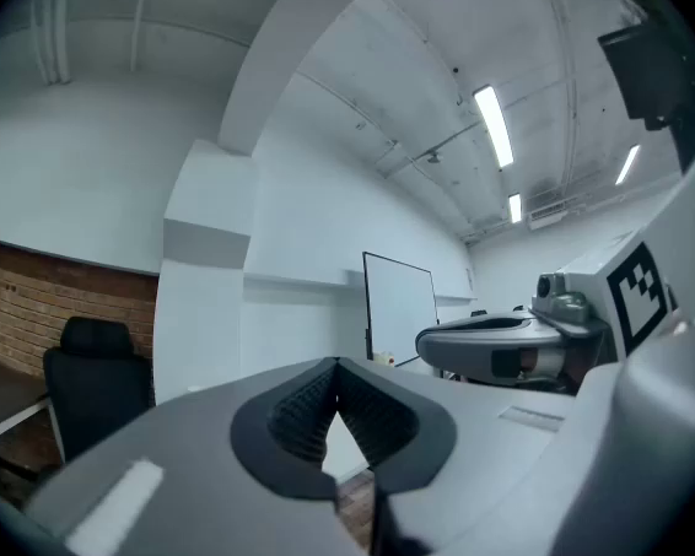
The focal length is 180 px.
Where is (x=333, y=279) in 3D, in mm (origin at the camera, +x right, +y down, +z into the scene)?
(-102, 9, 1332)

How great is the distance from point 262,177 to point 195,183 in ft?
1.731

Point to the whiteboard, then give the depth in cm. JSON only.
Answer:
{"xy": [398, 302], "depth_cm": 155.4}

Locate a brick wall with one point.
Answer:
[16,309]

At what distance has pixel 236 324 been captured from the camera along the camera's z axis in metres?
0.823

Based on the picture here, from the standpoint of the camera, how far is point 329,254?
135.9cm

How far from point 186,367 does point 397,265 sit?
5.436 feet

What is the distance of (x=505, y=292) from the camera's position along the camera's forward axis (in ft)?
12.910

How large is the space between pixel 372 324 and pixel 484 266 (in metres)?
4.890

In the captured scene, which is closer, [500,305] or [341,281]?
[341,281]

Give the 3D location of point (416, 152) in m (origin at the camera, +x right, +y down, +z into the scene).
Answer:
(0.935, -1.627, 2.067)

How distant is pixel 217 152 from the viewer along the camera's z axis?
745 millimetres

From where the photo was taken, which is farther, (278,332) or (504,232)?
(504,232)

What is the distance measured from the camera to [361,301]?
1676 mm

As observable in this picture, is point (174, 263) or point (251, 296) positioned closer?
point (174, 263)

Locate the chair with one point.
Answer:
(95, 376)

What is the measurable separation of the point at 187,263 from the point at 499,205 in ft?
16.639

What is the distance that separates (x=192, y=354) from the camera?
65.6 cm

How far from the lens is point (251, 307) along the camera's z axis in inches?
40.95

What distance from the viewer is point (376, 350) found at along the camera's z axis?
1.247 meters
